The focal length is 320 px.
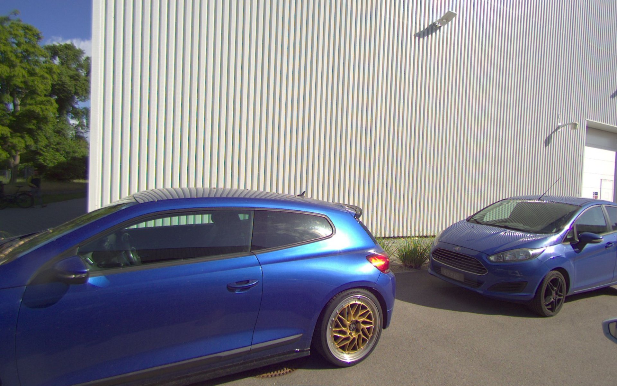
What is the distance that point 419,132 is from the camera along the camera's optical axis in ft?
29.6

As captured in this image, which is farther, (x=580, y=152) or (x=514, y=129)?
(x=580, y=152)

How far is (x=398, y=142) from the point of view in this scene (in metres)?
8.74

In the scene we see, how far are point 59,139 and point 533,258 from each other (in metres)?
61.5

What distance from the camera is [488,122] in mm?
10231

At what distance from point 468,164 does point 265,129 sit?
21.7ft

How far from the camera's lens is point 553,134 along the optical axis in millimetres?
11816

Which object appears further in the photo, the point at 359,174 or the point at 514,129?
the point at 514,129

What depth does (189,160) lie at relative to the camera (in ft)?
21.4

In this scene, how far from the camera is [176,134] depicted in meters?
6.34

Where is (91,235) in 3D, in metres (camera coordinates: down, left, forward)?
(0.24, 1.33, 1.92)

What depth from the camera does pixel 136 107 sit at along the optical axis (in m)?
6.08

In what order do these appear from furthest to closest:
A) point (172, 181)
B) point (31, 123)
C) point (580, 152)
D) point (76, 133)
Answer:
point (76, 133), point (31, 123), point (580, 152), point (172, 181)

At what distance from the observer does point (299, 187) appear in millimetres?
7572

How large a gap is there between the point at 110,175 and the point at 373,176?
5952mm

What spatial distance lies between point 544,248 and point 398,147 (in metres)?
5.13

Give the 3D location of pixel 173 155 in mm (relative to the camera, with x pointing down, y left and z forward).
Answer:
(-761, 2768, 6363)

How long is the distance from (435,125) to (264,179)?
5386 millimetres

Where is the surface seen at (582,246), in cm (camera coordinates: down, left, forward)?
(66, -367, 426)

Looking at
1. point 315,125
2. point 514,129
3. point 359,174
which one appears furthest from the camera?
point 514,129

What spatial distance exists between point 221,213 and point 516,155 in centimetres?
1162

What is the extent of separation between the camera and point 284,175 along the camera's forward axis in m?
7.32

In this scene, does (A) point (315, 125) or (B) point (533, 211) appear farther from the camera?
(A) point (315, 125)
